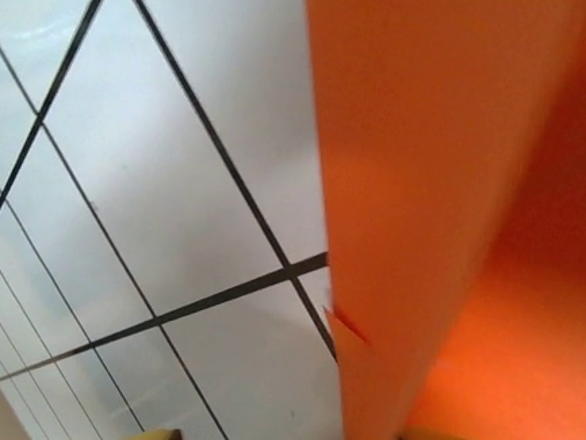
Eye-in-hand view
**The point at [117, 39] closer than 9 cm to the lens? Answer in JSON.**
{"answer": false}

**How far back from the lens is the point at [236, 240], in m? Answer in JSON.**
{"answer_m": 0.166}

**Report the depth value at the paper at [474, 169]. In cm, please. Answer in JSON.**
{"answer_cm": 10.1}

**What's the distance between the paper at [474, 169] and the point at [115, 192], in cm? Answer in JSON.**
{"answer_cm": 14.7}

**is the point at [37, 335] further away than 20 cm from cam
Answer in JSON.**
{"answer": true}

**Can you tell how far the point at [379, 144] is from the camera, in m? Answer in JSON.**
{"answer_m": 0.114}

